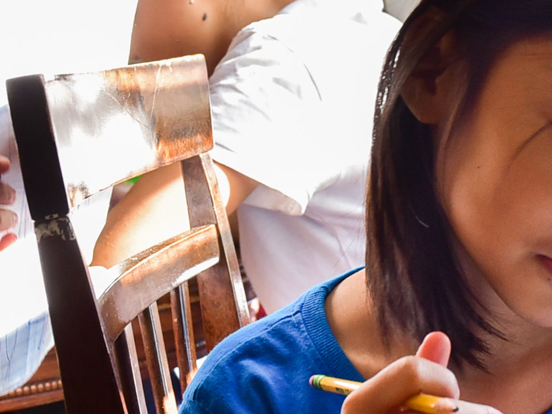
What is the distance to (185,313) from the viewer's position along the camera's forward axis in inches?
42.5

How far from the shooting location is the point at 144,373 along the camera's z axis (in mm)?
1551

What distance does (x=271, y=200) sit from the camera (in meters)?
1.27

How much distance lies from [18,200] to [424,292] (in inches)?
11.1

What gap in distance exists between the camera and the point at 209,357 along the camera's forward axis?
0.83m

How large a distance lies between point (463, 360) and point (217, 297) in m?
0.30

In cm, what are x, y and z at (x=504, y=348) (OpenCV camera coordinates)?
(16, 10, 86)

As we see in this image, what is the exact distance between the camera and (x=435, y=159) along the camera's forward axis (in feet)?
2.74

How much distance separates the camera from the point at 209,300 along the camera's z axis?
42.7 inches

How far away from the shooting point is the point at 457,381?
80 centimetres

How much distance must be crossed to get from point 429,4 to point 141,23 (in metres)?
0.74

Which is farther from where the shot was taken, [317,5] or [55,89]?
[317,5]

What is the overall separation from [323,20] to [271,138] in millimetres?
227

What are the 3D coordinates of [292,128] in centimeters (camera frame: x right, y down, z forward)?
(2, -8, 127)

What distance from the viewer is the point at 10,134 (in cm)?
68

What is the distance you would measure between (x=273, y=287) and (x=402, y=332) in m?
0.65

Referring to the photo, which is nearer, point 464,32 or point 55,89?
point 55,89

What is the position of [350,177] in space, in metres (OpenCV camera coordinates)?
(0.08, -0.03, 1.38)

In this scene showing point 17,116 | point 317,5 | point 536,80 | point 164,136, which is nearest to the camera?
point 17,116

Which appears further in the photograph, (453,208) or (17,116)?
(453,208)

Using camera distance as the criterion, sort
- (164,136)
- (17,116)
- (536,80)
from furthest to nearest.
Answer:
(164,136)
(536,80)
(17,116)

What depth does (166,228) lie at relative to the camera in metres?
1.12

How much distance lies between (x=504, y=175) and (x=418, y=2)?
14cm
